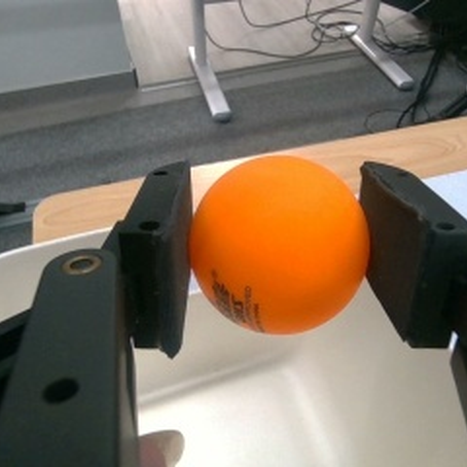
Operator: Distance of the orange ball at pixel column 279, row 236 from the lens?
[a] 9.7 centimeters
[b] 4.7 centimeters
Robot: a
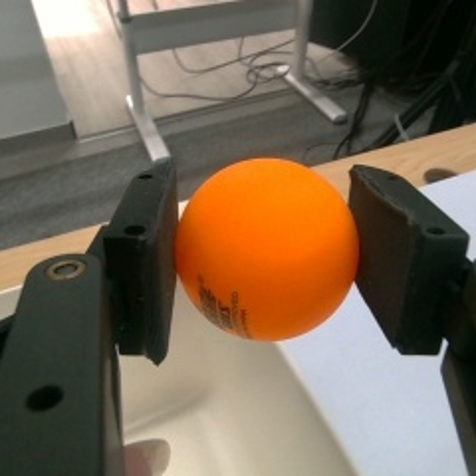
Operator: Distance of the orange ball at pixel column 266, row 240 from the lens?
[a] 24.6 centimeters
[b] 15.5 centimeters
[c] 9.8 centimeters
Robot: c
